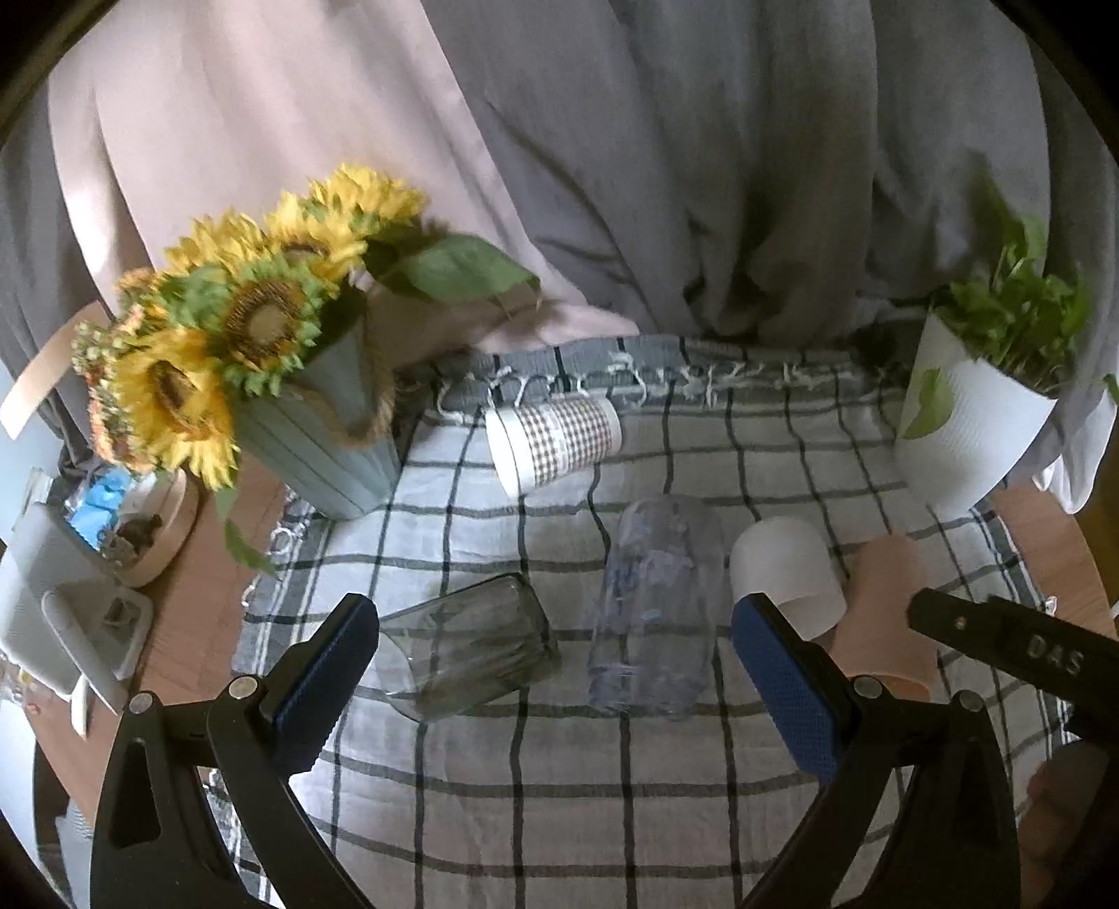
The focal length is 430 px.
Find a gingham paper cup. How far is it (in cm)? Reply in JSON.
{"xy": [542, 443], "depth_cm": 31.2}
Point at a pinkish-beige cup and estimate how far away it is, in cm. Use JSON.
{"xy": [875, 642], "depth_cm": 16.8}
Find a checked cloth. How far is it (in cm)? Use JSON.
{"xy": [533, 800], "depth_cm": 19.4}
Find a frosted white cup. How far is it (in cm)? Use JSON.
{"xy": [782, 560], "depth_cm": 21.3}
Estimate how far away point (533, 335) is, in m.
0.431
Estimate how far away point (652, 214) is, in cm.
29.1
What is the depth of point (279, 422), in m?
0.244
